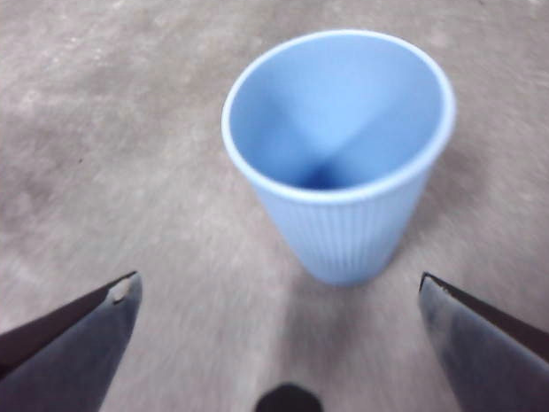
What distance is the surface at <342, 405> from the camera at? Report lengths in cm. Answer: 18.5 centimeters
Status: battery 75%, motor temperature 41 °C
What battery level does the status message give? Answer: The status message gives a battery level of 75%.
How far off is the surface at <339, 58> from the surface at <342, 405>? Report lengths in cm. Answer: 15.6 centimeters
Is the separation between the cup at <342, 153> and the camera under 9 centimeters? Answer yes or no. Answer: No
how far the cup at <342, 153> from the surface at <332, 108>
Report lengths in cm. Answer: 3.0 centimeters
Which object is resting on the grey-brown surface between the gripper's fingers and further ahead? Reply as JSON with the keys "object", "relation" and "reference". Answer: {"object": "cup", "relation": "on", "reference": "grey-brown surface"}
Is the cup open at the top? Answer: Yes, the cup's open top is facing up towards the camera.
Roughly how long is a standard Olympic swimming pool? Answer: A standard Olympic swimming pool is 50 metres long.
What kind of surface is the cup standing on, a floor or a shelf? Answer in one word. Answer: Floor
